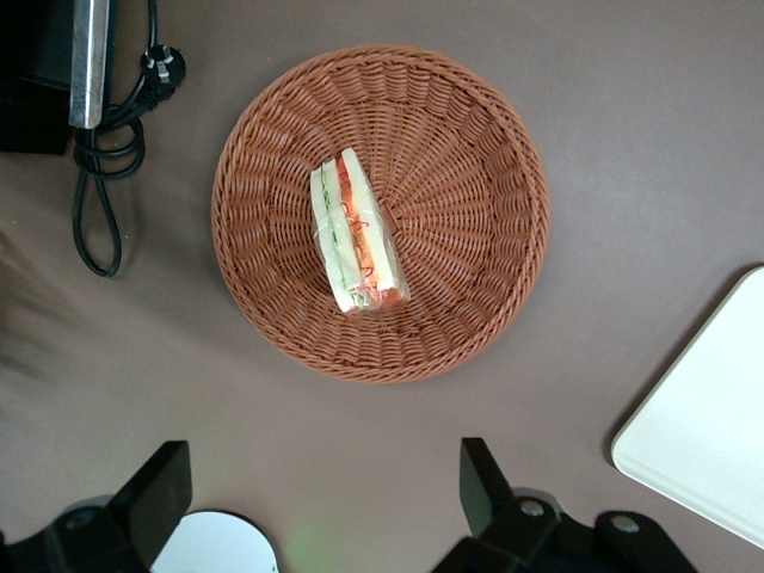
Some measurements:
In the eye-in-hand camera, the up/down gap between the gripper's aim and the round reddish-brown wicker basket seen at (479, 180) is 11 cm up.
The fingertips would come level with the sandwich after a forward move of 21 cm.
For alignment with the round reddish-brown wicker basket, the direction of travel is right.
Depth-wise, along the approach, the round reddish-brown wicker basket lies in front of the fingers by 28 cm.
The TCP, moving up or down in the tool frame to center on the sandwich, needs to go 6 cm up.
